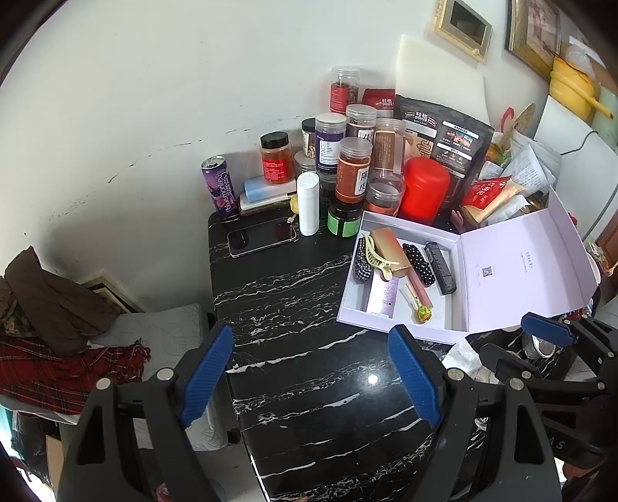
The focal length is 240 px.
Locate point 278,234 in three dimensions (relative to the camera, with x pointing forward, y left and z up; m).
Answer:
(0.503, 0.064, 0.056)

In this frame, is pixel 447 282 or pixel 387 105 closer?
pixel 447 282

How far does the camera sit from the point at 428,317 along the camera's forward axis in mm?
365

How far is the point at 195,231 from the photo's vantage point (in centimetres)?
60.0

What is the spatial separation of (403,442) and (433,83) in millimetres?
762

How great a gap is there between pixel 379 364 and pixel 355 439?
0.130m

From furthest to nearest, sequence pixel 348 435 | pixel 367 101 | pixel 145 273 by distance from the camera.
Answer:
pixel 145 273
pixel 367 101
pixel 348 435

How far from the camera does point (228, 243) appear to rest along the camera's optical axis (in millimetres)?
490

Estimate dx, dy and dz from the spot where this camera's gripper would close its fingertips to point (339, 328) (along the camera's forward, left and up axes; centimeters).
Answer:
(25.5, -5.3, -7.9)

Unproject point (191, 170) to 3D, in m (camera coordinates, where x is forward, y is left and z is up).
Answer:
(0.464, 0.265, 0.207)

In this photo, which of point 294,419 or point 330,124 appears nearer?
point 294,419

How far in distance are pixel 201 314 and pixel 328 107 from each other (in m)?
0.709

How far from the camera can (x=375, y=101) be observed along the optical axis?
0.442 meters

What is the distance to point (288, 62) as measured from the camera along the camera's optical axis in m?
0.346

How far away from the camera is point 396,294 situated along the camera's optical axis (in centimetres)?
39.1

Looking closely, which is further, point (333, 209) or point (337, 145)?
point (333, 209)

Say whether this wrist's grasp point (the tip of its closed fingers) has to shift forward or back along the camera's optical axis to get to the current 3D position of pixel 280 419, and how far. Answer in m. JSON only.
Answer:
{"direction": "forward", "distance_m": 0.169}

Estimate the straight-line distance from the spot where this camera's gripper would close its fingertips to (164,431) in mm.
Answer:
95

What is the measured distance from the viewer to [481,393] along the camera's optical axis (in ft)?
0.195

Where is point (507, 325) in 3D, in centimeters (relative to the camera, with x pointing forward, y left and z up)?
(25.8, -30.6, -9.8)

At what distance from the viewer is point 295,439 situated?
0.280m

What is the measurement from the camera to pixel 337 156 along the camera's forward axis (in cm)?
41.7

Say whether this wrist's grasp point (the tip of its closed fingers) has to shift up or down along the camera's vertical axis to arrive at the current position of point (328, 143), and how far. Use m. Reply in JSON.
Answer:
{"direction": "up", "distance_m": 0.250}

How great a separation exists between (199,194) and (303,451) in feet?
1.879

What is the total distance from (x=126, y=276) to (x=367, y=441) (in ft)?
2.665

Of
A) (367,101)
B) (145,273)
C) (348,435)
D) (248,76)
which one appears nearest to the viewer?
(348,435)

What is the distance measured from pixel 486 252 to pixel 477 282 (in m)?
0.067
